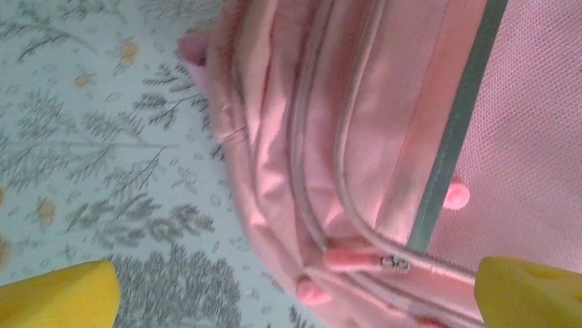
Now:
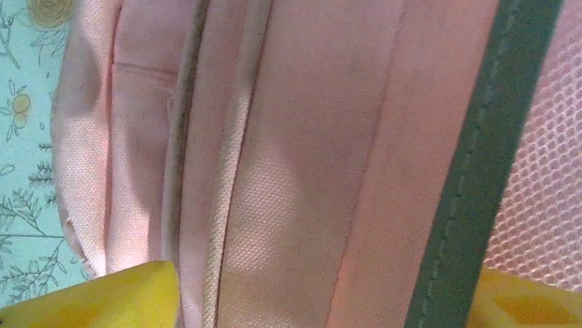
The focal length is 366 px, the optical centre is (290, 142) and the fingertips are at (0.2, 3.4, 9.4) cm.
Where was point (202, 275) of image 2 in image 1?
[339, 109]
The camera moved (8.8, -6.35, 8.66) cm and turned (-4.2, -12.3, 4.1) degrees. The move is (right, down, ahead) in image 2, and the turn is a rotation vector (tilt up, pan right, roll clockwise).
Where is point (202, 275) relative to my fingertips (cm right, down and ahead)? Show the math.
Same point in image 1: (339, 109)
Lens distortion: small
Without the rotation = (339, 109) rotated by (4.2, 12.3, -4.1) degrees = (420, 73)
Parallax in x = 420 - 202 = 218 px
Pixels from centre = 420 - 290 = 130 px
Depth = (focal length * move right - pixels from centre * move ahead) / parallax = (366 * 8.8 - 130 * 8.66) / 218 = (3220.8 - 1125.8) / 218 = 2095 / 218 = 9.6 cm
Right of the camera = (x - centre x) * depth / focal length = (202 - 290) * 9.6 / 366 = -2.3 cm
Down from the camera = (y - centre y) * depth / focal length = (275 - 142) * 9.6 / 366 = 3.5 cm
From the fingertips = (right, down, depth) - fingertips = (-2.3, 3.5, 9.6) - (0.2, 3.4, 9.4) = (-2.5, 0.1, 0.2) cm
Between the fingers? maybe
